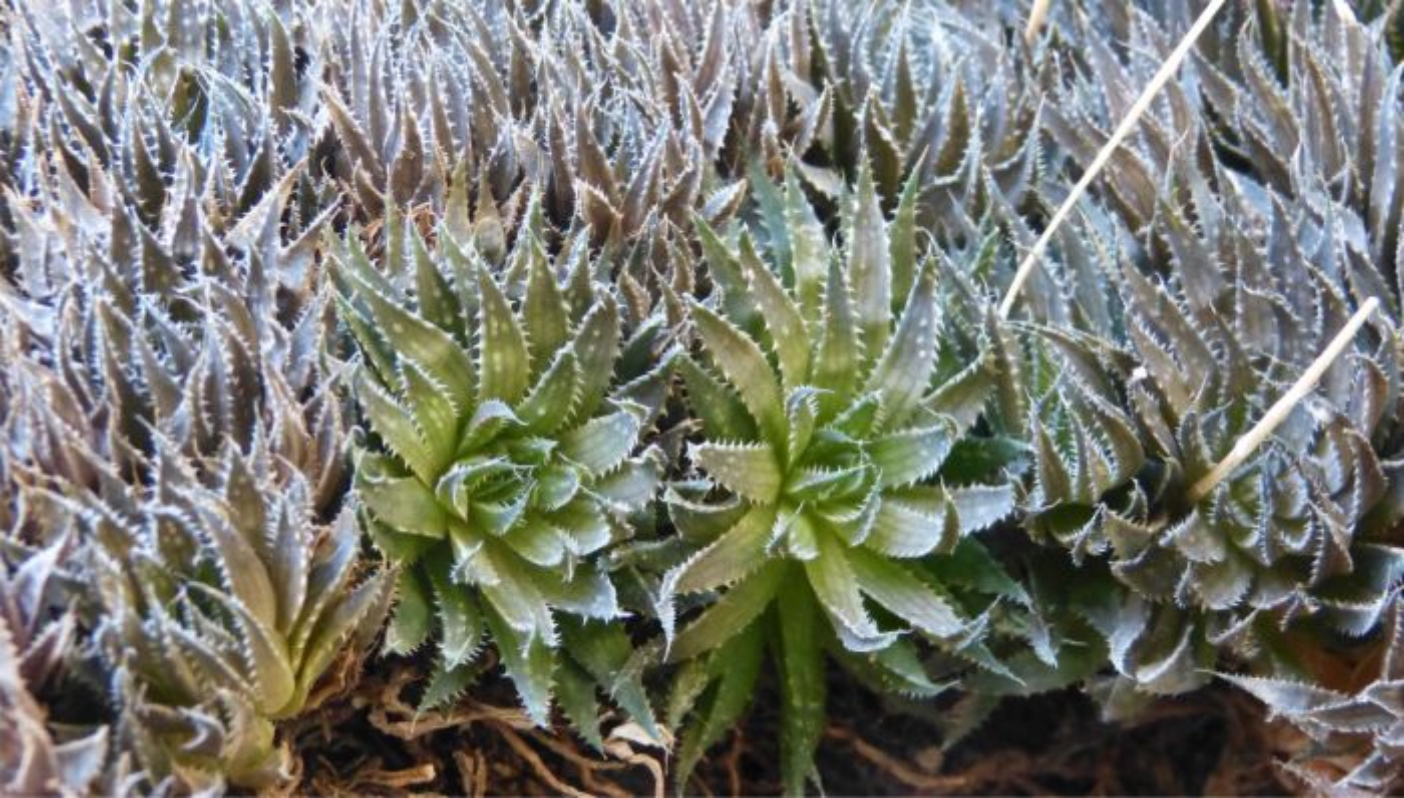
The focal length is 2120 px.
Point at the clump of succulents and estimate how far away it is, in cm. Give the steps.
Location: (502, 462)
Endpoints: (446, 233), (546, 718)
Size in pixels = √((546 - 446)² + (718 - 233)²) = 495 px
Actual size ≈ 9.5 cm
Depth = focal length · actual size / size in pixels = 2120 · 9.5 / 495 = 40.7 cm
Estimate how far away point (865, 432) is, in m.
0.423
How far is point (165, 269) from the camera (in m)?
0.414
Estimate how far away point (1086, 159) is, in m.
0.473
